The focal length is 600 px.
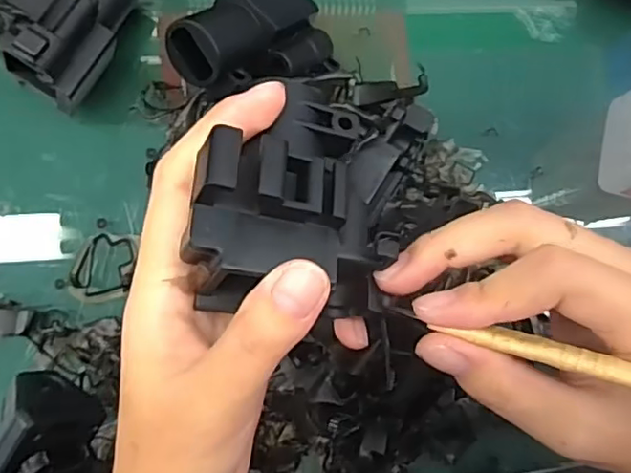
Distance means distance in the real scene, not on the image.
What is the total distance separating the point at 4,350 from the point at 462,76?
682 millimetres

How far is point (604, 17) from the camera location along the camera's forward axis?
34.0cm

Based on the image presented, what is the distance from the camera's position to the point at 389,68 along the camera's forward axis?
2.145ft

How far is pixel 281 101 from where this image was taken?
17.9 cm

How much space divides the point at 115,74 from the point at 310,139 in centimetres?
18.5

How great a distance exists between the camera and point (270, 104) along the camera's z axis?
0.177 m

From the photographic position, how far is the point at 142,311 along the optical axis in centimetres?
18.4

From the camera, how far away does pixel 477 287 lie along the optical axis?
0.168 metres

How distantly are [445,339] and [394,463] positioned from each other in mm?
154

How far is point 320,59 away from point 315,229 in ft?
0.490

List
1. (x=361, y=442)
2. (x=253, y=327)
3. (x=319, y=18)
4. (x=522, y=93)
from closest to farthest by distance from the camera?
1. (x=253, y=327)
2. (x=361, y=442)
3. (x=319, y=18)
4. (x=522, y=93)

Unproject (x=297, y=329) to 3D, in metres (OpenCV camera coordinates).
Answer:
(-0.004, 0.025, 0.162)

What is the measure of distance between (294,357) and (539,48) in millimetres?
633

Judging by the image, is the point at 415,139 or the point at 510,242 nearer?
the point at 510,242

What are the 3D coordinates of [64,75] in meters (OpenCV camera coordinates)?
(-0.111, -0.073, 0.279)

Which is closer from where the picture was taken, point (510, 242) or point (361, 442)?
point (510, 242)

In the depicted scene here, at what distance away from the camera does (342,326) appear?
20.5cm

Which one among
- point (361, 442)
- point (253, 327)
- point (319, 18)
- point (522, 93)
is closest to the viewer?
point (253, 327)

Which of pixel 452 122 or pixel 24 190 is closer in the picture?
pixel 24 190

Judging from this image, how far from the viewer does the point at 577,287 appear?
154mm

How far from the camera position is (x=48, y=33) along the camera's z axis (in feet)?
0.850

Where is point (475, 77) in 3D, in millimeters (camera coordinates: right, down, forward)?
(227, -221, 809)

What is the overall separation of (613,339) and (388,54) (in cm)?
54.2
